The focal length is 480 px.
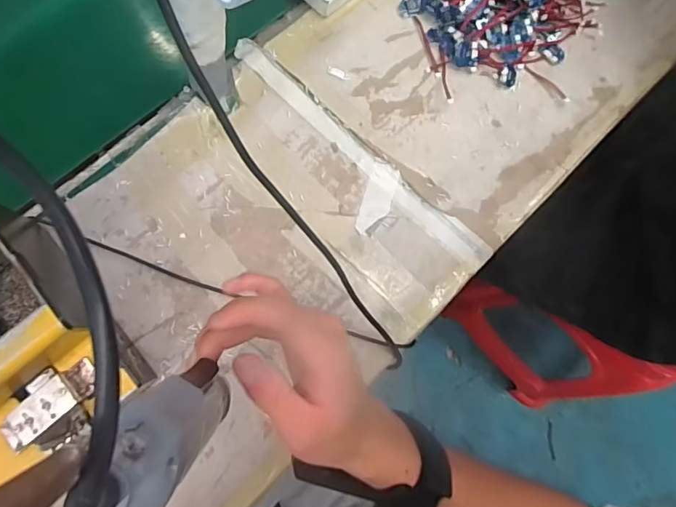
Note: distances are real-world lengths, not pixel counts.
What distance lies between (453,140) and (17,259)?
0.43 m

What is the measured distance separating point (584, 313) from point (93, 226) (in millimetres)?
670

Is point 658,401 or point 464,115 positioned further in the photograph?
point 658,401

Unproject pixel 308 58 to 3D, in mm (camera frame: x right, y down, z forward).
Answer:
(-34, -224, 527)

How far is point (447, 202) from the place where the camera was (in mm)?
515

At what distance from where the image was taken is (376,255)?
1.616 feet

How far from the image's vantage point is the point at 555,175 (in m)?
0.54

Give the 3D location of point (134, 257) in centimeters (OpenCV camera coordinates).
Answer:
(-20.2, 0.3, 45.7)

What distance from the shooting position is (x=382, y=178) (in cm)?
51.0

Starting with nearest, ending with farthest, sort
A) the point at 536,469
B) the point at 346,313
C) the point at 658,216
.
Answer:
the point at 346,313 < the point at 658,216 < the point at 536,469

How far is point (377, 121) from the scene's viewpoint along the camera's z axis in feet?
1.72

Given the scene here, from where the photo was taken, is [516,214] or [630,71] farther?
[630,71]

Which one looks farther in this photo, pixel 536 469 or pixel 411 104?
pixel 536 469

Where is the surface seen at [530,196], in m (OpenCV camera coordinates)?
(0.193, -0.063, 0.525)

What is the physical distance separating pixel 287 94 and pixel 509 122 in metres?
0.24

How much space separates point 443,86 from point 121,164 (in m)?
0.36

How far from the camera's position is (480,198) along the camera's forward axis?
52.0 cm

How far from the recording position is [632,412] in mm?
1252

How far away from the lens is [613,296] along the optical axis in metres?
0.74

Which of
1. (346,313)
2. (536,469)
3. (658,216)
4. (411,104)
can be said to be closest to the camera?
(346,313)

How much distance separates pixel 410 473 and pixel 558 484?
3.447 feet

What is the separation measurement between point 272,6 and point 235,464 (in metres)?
0.49

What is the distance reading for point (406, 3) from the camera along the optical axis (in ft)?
1.82
